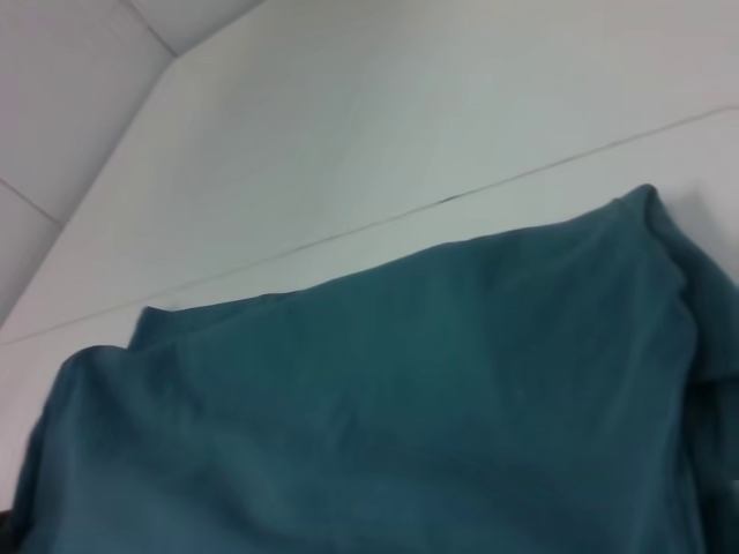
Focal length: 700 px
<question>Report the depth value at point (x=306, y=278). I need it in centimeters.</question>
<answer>53.8 cm</answer>
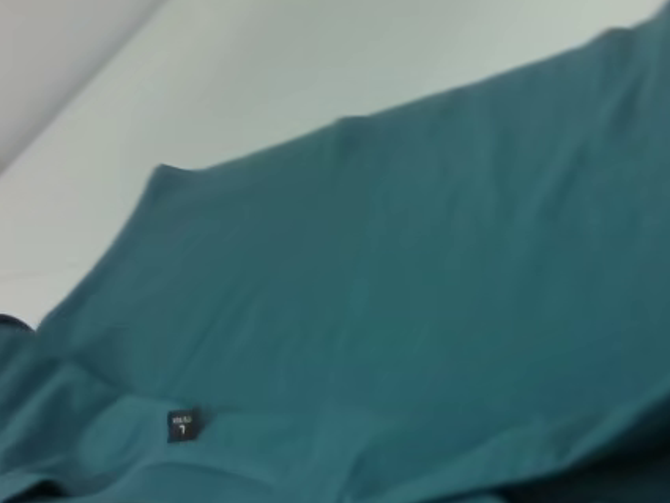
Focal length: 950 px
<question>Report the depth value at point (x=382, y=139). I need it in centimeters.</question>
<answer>57.6 cm</answer>
